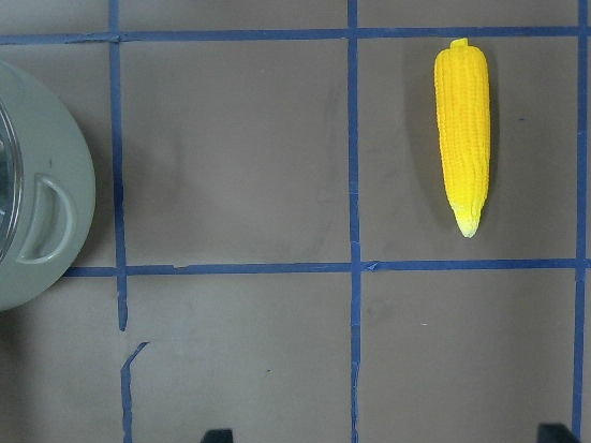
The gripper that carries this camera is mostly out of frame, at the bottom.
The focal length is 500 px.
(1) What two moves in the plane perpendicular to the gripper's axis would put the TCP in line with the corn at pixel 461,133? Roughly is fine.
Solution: Right: 10 centimeters; up: 14 centimeters
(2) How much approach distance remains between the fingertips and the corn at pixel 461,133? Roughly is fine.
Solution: Approximately 33 centimeters
